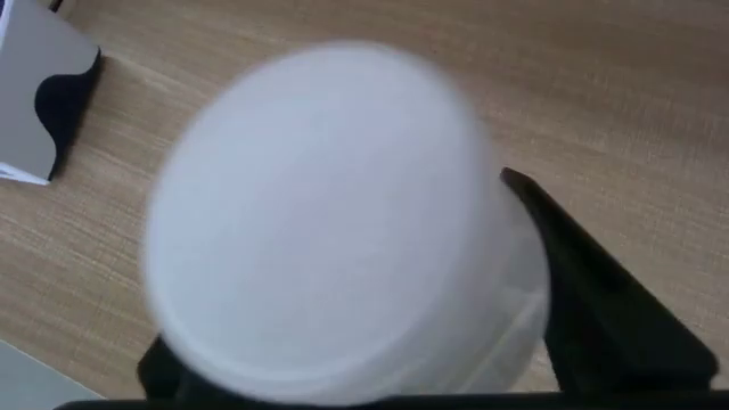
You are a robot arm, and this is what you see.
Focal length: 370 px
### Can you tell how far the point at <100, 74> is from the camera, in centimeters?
About 28.3 centimeters

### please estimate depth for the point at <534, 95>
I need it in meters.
About 0.248 meters

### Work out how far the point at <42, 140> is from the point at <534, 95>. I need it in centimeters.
About 32.9 centimeters

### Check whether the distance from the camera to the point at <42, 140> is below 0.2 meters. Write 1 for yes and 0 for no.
0

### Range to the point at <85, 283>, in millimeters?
About 243 millimeters

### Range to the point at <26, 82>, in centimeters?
About 22.9 centimeters

